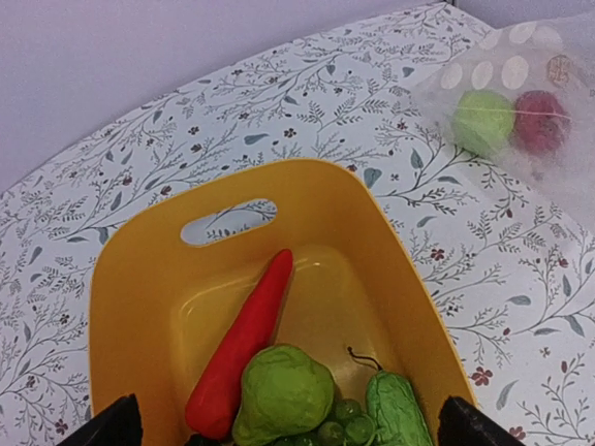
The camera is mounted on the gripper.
Query: right or left: gripper position relative to the green round fruit near (483, 118) in the photo?
Result: left
Query: Tell me whether the green leafy toy vegetable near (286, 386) needs to go down or up in the image to reach the green round fruit near (483, 118).
Result: up
Query: Relative to the green leafy toy vegetable, is the green round fruit near (483, 118) closer to or farther from the camera?
Result: farther
